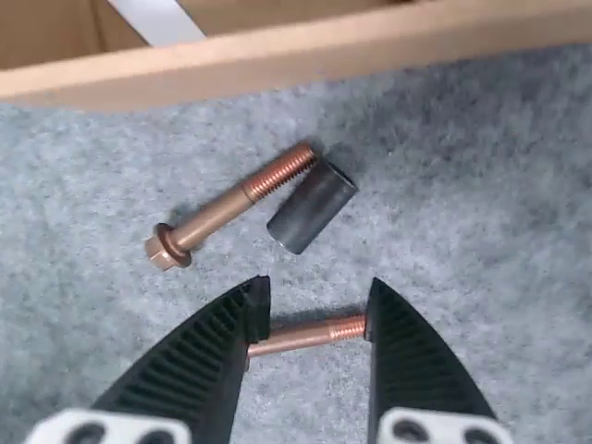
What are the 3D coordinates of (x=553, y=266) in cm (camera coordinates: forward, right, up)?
(16.5, 9.8, -1.8)

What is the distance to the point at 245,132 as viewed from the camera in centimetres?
16.6

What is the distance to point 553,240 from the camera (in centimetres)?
16.4

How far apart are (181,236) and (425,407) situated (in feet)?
0.37

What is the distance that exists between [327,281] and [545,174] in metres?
0.09

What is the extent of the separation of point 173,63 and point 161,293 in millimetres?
113

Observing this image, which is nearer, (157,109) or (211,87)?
(211,87)

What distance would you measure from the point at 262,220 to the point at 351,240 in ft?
0.12

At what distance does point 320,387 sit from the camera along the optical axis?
185mm

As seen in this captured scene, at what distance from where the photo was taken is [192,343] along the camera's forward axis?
3.93 inches

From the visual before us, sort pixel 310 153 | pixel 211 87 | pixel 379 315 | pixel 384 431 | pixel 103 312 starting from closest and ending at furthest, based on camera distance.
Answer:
pixel 384 431 → pixel 379 315 → pixel 211 87 → pixel 310 153 → pixel 103 312

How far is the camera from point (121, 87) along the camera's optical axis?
113mm

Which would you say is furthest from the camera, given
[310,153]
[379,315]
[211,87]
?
[310,153]

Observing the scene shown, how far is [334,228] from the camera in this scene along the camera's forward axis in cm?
17.0

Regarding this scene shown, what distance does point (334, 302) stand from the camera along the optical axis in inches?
6.94

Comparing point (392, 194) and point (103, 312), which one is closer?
point (392, 194)

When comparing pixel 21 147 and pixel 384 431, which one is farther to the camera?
pixel 21 147

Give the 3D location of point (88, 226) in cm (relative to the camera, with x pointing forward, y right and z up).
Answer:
(17.9, -9.3, -0.2)

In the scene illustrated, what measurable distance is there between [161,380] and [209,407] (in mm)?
12

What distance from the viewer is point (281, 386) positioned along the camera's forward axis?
0.612ft

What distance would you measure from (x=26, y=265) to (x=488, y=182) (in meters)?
0.20

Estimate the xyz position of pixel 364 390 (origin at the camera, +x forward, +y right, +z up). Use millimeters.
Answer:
(184, 26, -74)

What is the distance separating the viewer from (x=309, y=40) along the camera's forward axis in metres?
0.09
